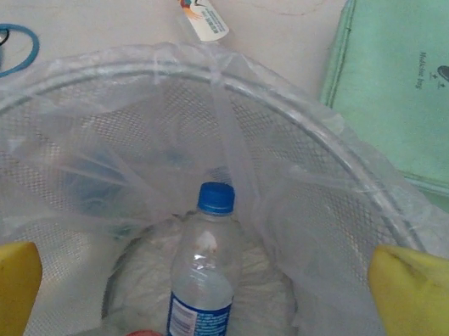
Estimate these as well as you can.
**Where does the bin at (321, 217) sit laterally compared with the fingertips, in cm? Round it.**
right 6

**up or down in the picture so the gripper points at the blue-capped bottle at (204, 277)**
down

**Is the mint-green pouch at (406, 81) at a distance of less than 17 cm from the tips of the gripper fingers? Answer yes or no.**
no

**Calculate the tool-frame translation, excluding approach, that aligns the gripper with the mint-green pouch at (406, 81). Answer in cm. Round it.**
right 21, down 3

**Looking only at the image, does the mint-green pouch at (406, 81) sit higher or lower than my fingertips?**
higher

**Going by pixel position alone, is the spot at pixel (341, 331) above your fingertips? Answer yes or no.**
no

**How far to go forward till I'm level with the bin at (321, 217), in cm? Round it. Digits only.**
7

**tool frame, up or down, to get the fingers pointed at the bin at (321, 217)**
down

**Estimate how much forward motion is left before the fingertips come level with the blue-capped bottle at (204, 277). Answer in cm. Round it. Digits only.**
12

